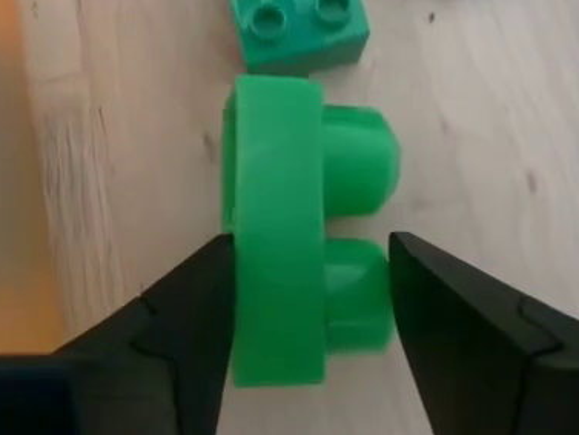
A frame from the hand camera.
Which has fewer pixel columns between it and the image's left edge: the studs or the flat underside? the flat underside
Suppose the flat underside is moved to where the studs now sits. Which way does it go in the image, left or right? right
